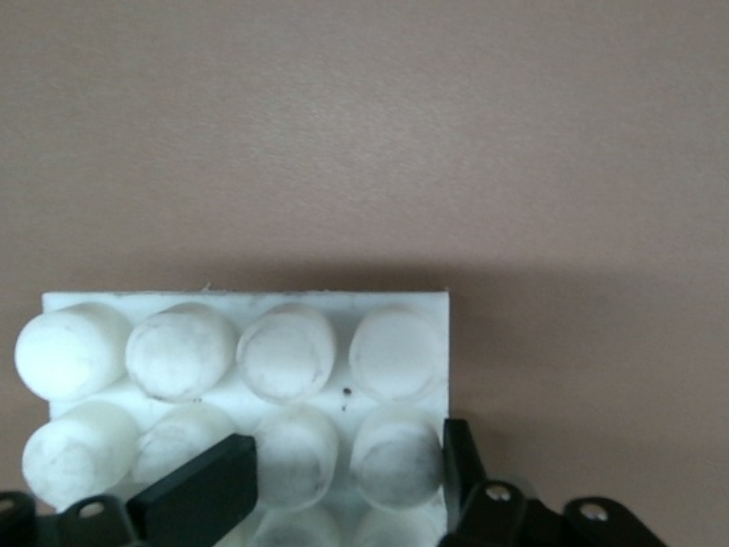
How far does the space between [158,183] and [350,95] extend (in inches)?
2.54

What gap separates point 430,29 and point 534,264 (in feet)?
0.253

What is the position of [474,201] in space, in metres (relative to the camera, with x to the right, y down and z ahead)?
(0.033, -0.022, 0.152)

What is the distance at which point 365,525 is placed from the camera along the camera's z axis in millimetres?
147

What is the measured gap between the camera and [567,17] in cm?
14.5

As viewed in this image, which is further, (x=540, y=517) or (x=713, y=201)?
(x=713, y=201)

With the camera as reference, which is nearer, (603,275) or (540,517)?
(540,517)

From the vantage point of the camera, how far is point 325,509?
0.498 feet

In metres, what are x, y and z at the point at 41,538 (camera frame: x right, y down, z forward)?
(-0.063, 0.052, 0.102)

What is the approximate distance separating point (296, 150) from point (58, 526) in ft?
0.354

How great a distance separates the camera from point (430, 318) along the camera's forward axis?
0.140 metres

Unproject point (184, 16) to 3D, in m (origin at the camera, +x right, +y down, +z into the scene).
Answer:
(-0.053, -0.077, 0.151)

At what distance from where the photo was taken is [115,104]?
0.508 feet

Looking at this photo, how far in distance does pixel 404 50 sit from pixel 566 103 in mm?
51

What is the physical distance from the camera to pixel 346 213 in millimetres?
155

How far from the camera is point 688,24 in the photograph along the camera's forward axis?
0.469ft

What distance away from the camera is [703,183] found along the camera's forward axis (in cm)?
14.8

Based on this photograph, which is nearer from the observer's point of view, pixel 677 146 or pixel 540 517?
pixel 540 517

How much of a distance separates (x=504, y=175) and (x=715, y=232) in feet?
0.219

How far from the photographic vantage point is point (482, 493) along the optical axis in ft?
0.368

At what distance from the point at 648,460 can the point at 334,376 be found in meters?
0.103
